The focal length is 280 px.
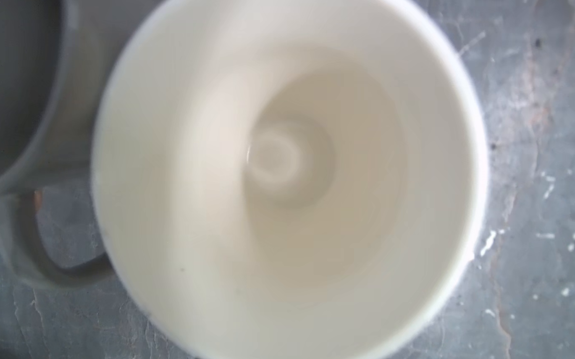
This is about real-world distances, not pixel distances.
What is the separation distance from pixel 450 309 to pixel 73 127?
0.619 feet

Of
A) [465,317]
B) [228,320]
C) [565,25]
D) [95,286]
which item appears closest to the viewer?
[228,320]

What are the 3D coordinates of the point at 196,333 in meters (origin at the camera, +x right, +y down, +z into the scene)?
(-0.021, 0.032, 0.062)

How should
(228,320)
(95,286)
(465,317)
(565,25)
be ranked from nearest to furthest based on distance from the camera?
(228,320) < (565,25) < (465,317) < (95,286)

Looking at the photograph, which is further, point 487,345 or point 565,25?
point 487,345

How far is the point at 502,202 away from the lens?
0.155m

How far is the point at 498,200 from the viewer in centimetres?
15.5

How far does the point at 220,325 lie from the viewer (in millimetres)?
67

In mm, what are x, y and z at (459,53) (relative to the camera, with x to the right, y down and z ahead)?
(83, -58, 146)

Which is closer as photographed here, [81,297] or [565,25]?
[565,25]

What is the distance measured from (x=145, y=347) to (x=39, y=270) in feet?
0.481

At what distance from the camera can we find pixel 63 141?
0.184 ft

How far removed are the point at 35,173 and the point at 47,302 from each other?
0.207 meters

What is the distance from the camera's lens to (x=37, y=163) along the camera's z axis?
5.4 cm

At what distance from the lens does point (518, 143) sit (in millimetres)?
150

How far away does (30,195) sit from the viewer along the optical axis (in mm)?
70

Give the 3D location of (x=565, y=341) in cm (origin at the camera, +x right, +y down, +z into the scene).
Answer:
(14.0, 7.6, 16.3)

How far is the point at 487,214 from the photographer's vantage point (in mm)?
156

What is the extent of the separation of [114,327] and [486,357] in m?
0.232

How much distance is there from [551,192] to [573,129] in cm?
2.9

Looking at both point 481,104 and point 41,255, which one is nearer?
point 41,255

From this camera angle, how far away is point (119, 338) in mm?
194

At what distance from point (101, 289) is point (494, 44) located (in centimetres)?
27.0
